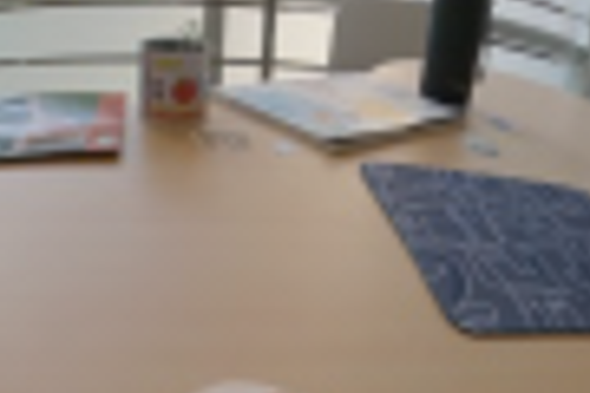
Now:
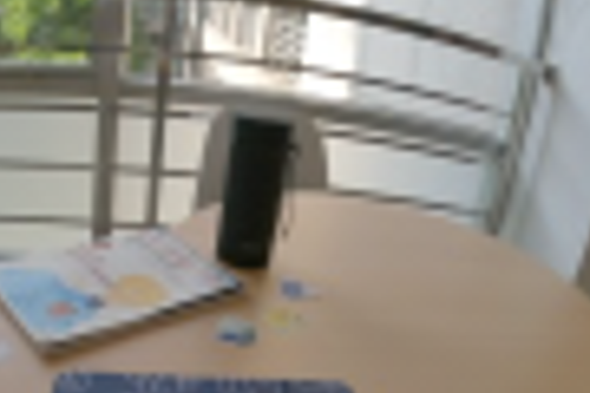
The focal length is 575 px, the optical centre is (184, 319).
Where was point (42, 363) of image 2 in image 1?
[327, 159]
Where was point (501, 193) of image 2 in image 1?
[586, 93]
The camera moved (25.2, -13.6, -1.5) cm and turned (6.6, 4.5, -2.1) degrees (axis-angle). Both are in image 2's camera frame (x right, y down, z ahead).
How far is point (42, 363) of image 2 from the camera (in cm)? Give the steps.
Same point in image 1: (327, 159)
Lens distortion: too large to triangulate
Estimated depth ≈ 57.2 cm
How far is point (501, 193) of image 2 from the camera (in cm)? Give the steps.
Same point in image 1: (586, 93)
Lens distortion: too large to triangulate
Estimated depth ≈ 192.6 cm
